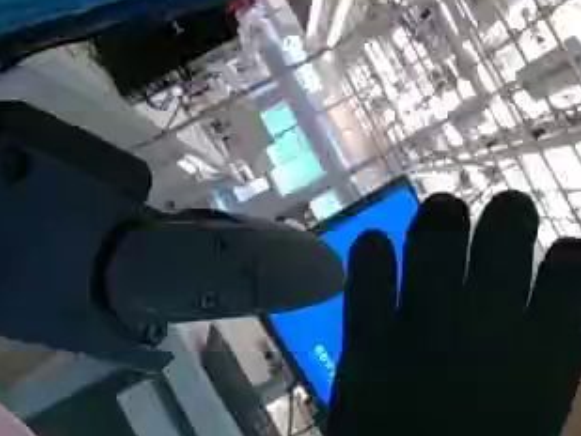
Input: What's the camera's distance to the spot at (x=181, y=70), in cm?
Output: 188.3 centimeters.
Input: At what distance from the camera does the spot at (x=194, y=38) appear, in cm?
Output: 185.3 centimeters.
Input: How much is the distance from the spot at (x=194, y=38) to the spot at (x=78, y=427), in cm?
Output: 97.5 centimeters.
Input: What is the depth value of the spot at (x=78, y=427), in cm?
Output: 138.6 centimeters.
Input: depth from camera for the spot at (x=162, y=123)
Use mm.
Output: 2457 millimeters.
